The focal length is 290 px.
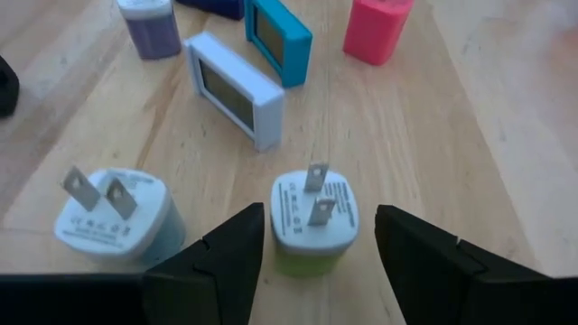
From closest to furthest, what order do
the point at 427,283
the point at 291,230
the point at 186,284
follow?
the point at 186,284
the point at 427,283
the point at 291,230

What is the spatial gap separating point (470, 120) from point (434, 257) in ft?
0.486

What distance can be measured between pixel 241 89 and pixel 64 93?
0.114 metres

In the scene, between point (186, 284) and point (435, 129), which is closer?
point (186, 284)

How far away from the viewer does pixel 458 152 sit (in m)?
0.166

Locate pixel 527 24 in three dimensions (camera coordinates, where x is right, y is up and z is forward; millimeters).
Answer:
(216, 128, 264)

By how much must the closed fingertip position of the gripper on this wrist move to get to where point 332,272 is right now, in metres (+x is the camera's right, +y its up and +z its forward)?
(0.007, -0.026, 0.012)

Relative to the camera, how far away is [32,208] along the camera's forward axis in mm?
127

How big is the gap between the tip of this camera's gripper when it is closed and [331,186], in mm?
13

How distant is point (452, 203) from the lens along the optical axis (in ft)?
0.477

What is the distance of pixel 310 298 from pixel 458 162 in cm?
11.1

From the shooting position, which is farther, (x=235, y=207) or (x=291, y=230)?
(x=235, y=207)

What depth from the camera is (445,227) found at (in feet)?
0.450

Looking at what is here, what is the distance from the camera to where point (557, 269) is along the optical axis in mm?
129

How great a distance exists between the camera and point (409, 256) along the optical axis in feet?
0.261

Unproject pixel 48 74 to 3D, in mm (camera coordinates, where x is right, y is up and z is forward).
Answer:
(-148, 56, 177)

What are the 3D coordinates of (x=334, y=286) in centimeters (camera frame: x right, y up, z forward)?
(1.8, -4.9, 11.8)

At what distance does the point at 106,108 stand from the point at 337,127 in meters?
0.132

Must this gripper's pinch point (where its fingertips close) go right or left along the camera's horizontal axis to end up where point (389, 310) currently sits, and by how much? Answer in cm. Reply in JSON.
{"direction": "right", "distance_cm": 2.9}

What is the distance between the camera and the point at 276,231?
9.6 cm

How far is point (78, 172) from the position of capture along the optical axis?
86 millimetres

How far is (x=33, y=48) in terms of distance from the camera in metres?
0.190

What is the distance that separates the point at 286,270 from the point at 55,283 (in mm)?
90

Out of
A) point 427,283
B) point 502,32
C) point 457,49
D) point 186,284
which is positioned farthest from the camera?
point 502,32

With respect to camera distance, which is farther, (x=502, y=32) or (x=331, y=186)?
(x=502, y=32)

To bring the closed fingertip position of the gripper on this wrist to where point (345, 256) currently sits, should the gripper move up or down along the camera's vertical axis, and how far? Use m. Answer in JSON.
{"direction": "down", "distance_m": 0.021}

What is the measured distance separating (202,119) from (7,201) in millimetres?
94
